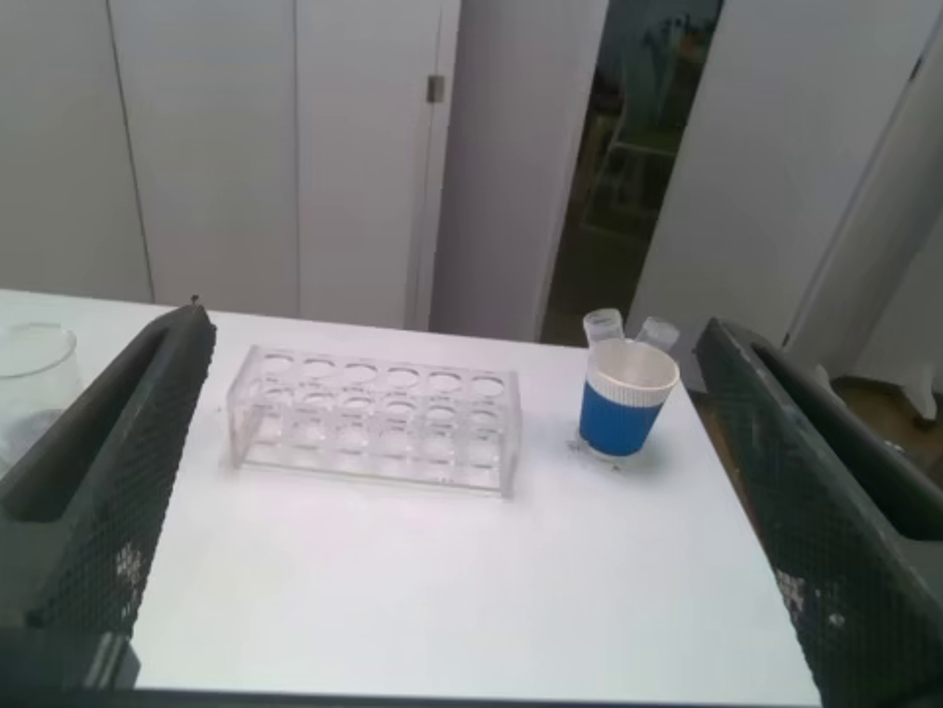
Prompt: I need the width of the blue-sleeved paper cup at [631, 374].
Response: around 6.5cm

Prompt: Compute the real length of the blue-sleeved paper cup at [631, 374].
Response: around 10.2cm

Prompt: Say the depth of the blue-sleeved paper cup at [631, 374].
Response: around 56.0cm

